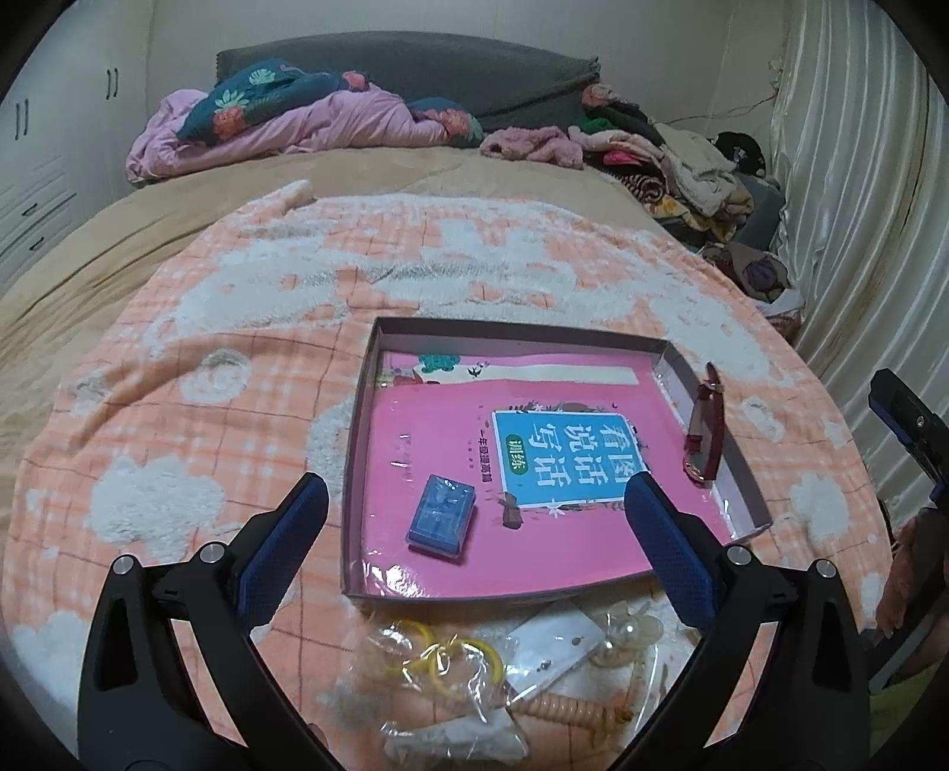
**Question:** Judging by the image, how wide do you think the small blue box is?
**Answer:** The true width of the small blue box is 3.1cm.

